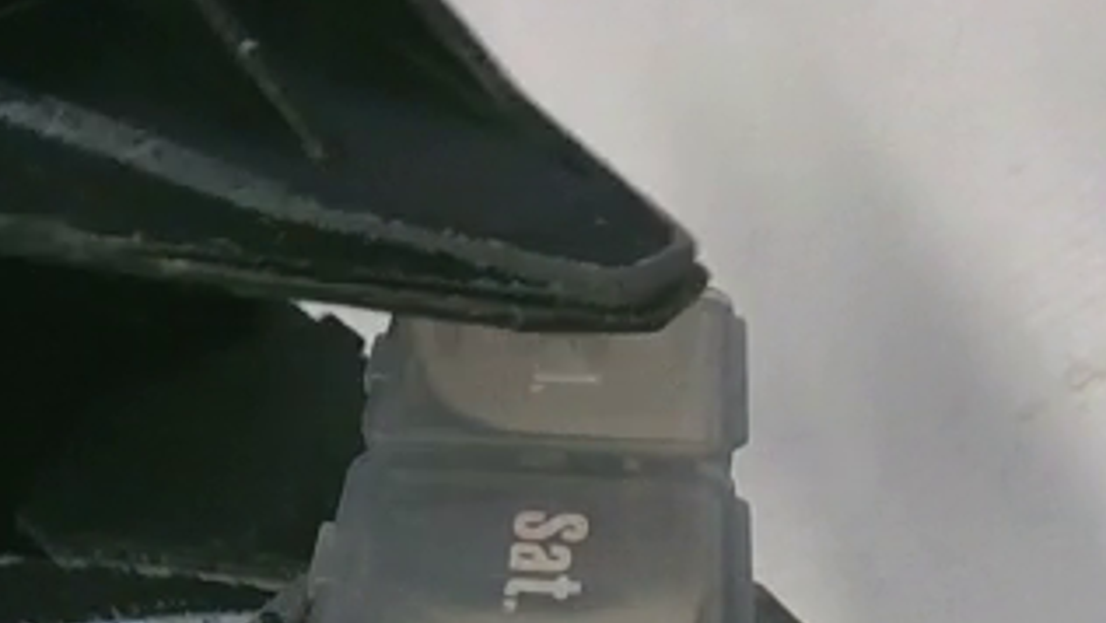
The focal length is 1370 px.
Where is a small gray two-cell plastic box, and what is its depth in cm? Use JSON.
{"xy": [533, 593], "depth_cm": 12.4}
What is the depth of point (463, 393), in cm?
14.2
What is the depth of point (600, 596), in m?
0.123
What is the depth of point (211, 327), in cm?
19.6
